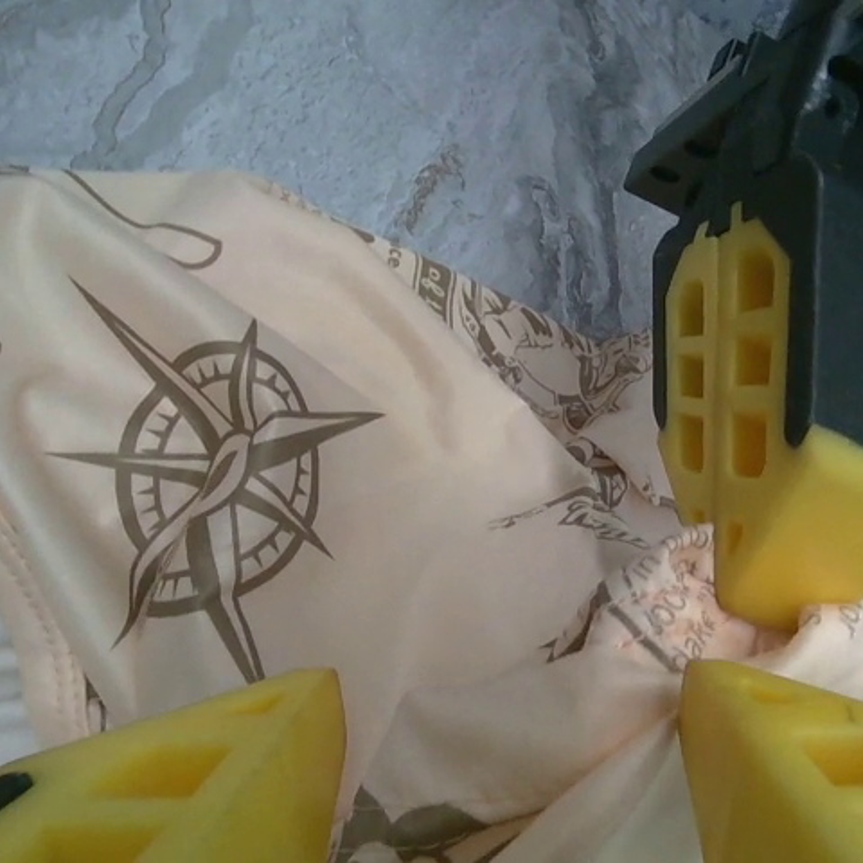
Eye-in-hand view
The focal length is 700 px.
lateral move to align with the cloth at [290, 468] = 5.6 cm to the left
